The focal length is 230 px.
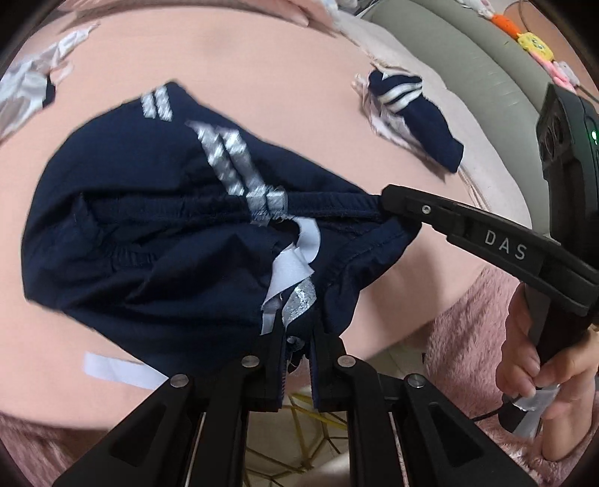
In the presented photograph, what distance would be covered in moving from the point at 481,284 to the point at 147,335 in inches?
16.88

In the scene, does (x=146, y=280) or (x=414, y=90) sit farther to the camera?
(x=414, y=90)

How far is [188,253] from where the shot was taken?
0.11 m

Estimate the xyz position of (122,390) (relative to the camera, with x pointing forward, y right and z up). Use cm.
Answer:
(10.0, -11.5, -9.0)

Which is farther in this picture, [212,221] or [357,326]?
[357,326]

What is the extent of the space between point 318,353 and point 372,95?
38.0 centimetres

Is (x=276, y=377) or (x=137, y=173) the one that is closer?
(x=276, y=377)

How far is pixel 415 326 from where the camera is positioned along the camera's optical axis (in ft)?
0.72

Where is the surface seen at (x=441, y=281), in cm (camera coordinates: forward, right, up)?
(26.1, 19.1, -3.4)

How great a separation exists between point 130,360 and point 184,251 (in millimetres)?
87

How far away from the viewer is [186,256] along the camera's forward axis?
0.355ft

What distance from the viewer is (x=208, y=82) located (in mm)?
207

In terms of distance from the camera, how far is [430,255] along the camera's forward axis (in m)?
0.26

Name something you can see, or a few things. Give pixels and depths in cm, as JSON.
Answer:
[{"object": "navy shorts", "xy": [149, 224], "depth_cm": 11.2}]

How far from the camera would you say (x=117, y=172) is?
0.359 ft

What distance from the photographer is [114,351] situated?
107mm

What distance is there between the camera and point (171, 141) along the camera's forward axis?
4.85 inches

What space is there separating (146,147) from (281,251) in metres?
0.12
